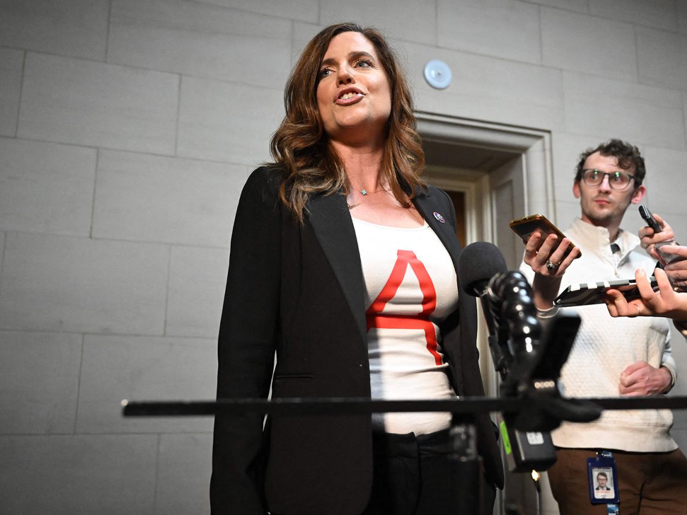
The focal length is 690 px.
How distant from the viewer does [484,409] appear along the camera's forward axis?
0.72m

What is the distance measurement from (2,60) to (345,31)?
1825 millimetres

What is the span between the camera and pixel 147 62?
10.1 ft

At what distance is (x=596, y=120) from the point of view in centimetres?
386

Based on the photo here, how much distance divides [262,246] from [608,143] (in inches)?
77.2

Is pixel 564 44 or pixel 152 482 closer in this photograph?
pixel 152 482

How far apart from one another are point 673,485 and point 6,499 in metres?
2.35

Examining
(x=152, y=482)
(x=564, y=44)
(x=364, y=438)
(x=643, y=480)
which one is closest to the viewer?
(x=364, y=438)

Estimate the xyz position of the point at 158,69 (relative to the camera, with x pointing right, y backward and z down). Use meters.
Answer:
(-0.81, -3.08, -0.83)

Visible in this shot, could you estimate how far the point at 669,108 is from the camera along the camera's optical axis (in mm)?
4031

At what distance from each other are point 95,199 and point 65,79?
0.54 metres

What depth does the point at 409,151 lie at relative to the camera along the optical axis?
1.73m

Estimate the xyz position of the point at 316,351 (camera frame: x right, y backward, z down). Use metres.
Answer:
(-0.05, -1.27, 0.17)

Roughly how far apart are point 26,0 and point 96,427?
181cm

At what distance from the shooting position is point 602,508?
215 cm

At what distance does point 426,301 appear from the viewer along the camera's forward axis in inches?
53.9

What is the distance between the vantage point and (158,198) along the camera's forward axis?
2.97 m

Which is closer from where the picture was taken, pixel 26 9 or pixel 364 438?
pixel 364 438

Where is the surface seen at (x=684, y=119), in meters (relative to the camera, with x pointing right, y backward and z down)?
(2.02, -4.05, -0.82)

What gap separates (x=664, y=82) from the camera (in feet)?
13.3

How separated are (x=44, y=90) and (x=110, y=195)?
0.52m

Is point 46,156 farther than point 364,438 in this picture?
Yes

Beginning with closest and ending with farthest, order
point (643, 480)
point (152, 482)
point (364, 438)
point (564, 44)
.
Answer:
1. point (364, 438)
2. point (643, 480)
3. point (152, 482)
4. point (564, 44)
